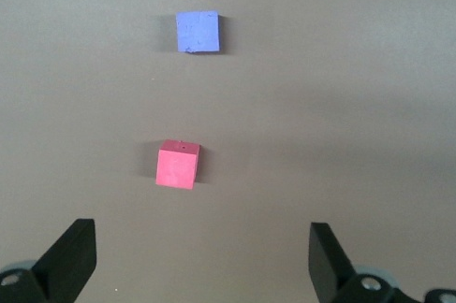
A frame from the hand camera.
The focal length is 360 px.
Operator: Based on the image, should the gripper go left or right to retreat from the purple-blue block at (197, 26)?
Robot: right
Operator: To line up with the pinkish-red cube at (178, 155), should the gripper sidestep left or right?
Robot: left
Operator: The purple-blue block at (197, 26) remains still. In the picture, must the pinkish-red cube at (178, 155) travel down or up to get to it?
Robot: up
